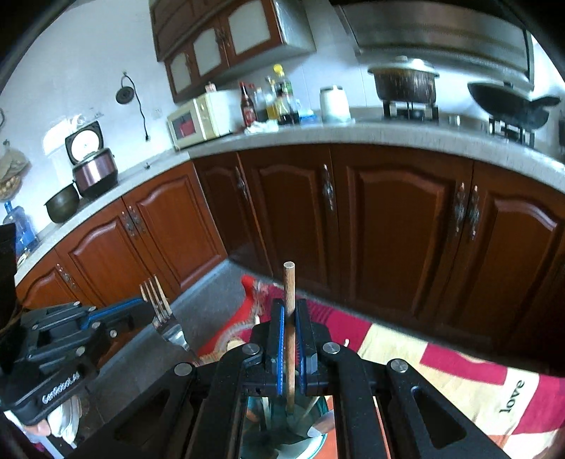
depth at the surface at x=262, y=286: 42.2 cm
the surface at x=236, y=209 depth: 101.2 cm
the surface at x=453, y=315 range from camera: 58.0 cm
camera range to the surface at x=154, y=96: 107.7 cm
